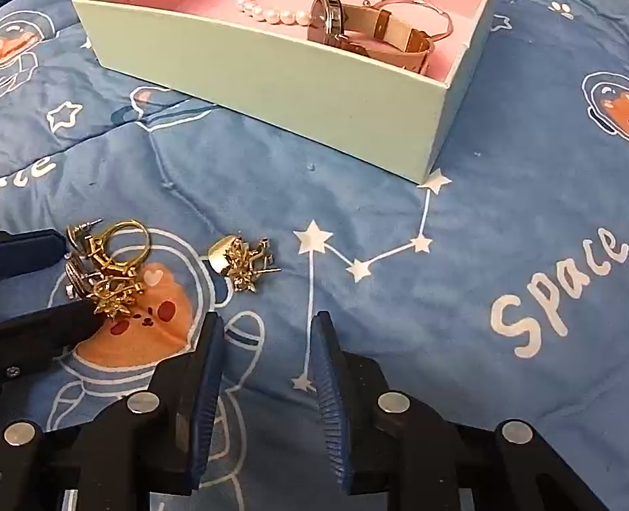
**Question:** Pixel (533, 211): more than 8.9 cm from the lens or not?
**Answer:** yes

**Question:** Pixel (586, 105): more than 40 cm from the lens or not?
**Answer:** no

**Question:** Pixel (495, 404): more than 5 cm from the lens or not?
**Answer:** yes

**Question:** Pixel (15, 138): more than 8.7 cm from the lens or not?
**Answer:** yes

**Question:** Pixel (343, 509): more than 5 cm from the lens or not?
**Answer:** yes

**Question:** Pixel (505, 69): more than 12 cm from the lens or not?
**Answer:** yes

